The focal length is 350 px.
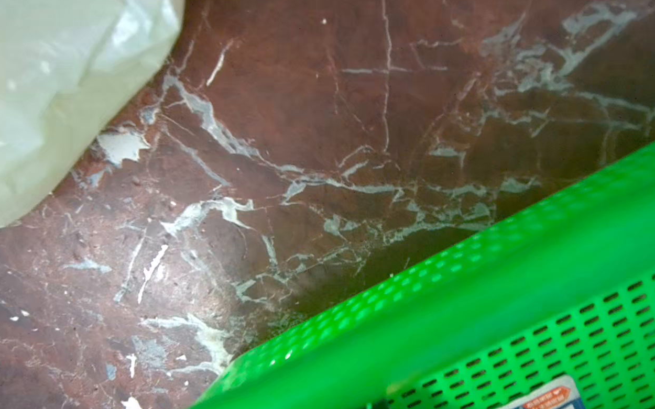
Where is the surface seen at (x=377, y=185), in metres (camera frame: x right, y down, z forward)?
(0.023, -0.008, 0.158)

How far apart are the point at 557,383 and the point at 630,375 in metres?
0.036

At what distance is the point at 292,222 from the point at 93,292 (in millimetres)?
100

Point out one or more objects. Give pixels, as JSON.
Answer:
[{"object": "green basket", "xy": [579, 240]}]

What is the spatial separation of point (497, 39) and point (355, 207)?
0.089 m

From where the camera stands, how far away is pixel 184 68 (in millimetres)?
154

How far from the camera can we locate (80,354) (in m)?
0.187

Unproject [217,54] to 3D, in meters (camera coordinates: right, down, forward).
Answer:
(-0.044, -0.057, 0.152)

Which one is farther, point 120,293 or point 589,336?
point 120,293

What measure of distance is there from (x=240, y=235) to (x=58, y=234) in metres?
0.082

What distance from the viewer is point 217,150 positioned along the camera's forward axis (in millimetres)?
160

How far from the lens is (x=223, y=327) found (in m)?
0.178

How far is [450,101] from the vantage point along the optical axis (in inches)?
5.81

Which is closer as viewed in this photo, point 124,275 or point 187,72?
point 187,72

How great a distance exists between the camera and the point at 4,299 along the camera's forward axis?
18.4 centimetres

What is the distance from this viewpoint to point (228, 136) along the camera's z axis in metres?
0.158

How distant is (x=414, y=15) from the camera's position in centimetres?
14.2
